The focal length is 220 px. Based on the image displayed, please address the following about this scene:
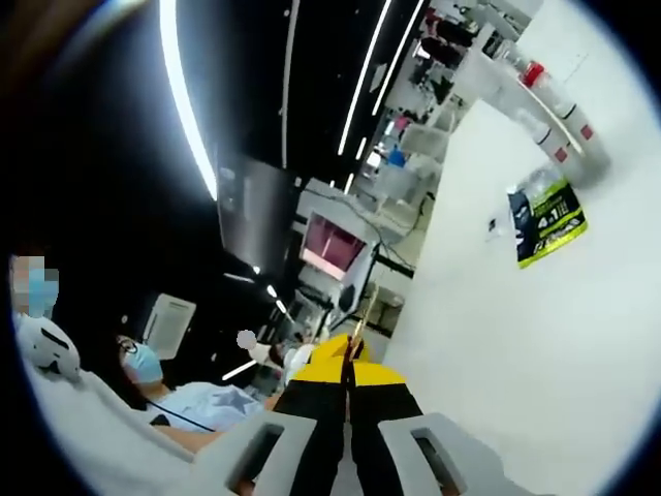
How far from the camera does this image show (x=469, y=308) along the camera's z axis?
0.964 feet

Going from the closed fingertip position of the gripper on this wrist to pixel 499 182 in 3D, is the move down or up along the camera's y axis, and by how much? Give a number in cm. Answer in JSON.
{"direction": "up", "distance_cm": 20.9}

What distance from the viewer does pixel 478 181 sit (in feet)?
1.43

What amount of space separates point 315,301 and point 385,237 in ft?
9.36

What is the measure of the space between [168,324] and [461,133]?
10.543 ft

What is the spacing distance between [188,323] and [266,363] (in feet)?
5.01

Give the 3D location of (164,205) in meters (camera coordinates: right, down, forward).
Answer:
(-1.805, -0.543, 1.587)

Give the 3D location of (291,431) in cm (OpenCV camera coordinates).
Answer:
(-1.6, 5.2, 5.0)

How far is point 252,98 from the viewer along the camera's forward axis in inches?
76.91

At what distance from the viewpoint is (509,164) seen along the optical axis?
0.31 metres

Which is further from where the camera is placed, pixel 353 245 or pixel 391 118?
pixel 391 118

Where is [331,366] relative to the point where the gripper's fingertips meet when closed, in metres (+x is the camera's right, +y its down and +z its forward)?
(-0.018, -0.003, -0.030)

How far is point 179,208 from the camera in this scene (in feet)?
5.93

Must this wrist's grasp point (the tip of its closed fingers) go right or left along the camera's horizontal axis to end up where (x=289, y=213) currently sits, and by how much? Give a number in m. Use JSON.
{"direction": "left", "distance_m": 0.196}

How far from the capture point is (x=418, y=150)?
1797 mm

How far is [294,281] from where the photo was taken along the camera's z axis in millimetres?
4993

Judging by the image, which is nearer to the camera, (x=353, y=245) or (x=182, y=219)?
(x=353, y=245)

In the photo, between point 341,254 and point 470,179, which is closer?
point 470,179

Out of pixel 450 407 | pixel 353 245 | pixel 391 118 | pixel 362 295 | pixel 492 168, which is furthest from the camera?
pixel 391 118

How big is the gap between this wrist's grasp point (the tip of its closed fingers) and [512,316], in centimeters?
20.0

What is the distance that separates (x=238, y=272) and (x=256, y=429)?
404.5 centimetres

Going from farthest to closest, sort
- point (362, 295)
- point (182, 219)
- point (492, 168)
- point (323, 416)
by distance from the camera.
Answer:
point (182, 219) > point (362, 295) > point (492, 168) > point (323, 416)

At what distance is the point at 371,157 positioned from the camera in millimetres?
5187

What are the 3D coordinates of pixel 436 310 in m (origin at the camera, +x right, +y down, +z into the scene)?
(0.179, 0.100, 0.395)

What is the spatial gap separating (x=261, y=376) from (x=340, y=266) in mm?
5483

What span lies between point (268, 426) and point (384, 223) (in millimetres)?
3839

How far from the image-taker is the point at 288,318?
5.29 m
